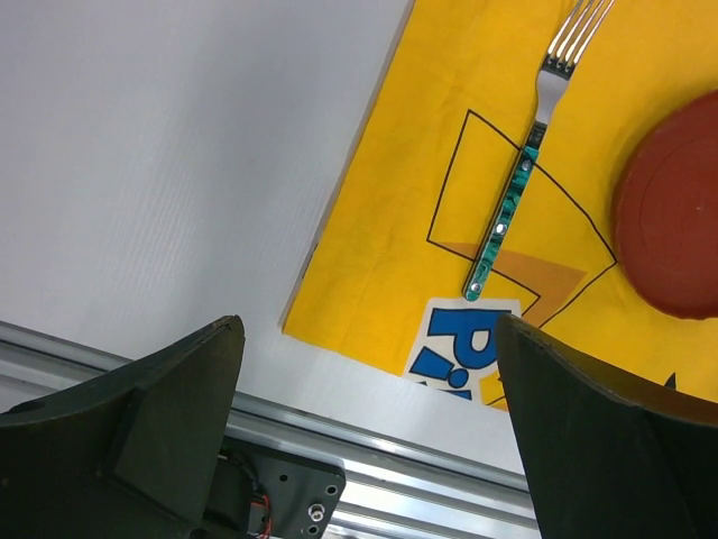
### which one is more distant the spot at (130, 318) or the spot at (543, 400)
the spot at (130, 318)

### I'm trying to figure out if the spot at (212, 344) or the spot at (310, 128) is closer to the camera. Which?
the spot at (212, 344)

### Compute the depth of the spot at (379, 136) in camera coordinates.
289 mm

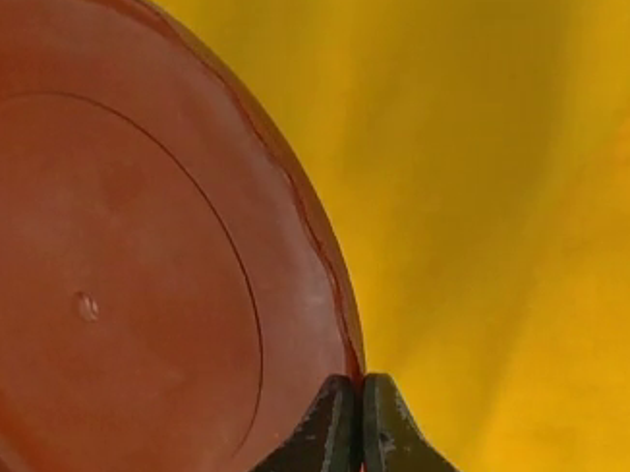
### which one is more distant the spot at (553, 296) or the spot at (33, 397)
the spot at (553, 296)

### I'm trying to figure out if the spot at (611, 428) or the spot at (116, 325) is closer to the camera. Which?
the spot at (116, 325)

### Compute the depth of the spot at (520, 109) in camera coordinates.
279 mm

